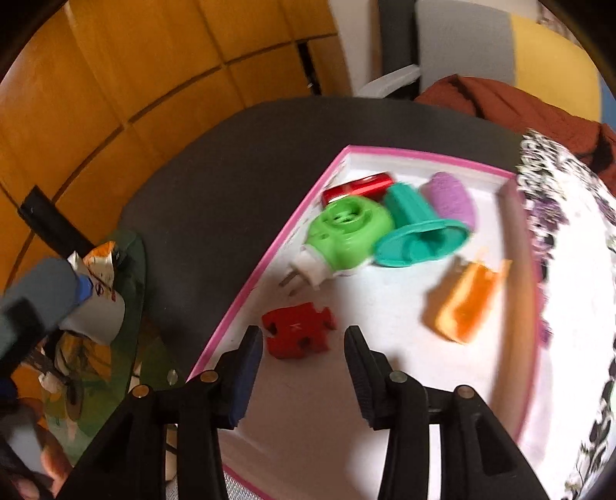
- Estimate the depth separation of the surface at (x=148, y=112) relative to the surface at (x=383, y=270). Answer in meters. Round it. Reply in plain English.
- Something like 0.27 meters.
- Estimate the depth separation of the surface at (x=312, y=75) relative to the surface at (x=437, y=194). Answer in meters. Round it. Reply in plain English.
- Something like 0.65 meters.
- Estimate the depth separation of the surface at (x=256, y=160) relative to the surface at (x=347, y=396). Answer in meters. Round it. Reply in plain English.
- Something like 0.20 meters.
- How far is the surface at (x=347, y=396) located from the surface at (x=383, y=270) (meters)? Round it. Reply in plain English.
- 0.09 meters
- I'd like the distance from the camera to the surface at (x=272, y=151). Answer in meters. Round it. Reply in plain English.
- It's 0.33 meters away.
